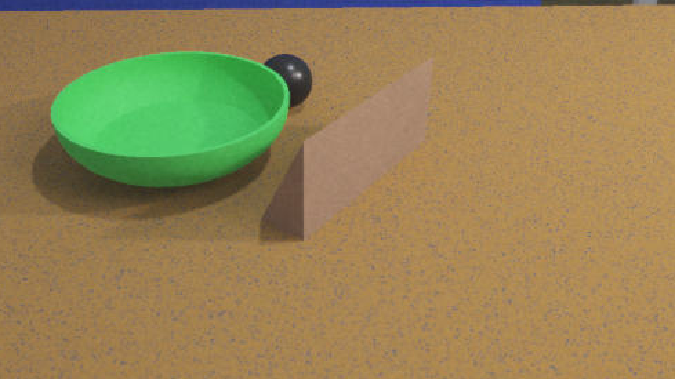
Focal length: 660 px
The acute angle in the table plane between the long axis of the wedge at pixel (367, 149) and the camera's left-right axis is 55 deg.
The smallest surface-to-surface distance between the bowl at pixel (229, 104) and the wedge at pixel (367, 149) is 2.5 centimeters.
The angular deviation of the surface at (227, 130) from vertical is 90 deg.
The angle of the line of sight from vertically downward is 55 deg.
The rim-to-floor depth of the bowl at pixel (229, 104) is 2.6 centimeters.
